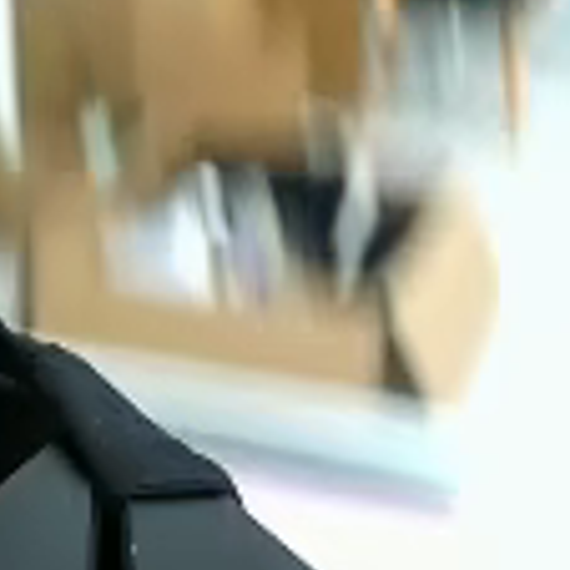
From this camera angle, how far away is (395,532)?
3.628 feet

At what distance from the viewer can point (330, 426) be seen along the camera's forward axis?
123.2cm

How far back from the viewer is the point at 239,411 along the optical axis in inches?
49.24

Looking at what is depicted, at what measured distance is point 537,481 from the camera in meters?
1.195

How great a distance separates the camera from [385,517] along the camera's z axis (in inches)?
44.33

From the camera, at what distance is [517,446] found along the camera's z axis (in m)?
1.250

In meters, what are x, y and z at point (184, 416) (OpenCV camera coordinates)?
(-0.108, 0.142, 1.246)

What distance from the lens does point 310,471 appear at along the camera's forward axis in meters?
1.182

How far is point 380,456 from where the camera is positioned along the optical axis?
119.5cm

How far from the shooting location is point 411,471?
1.185 m
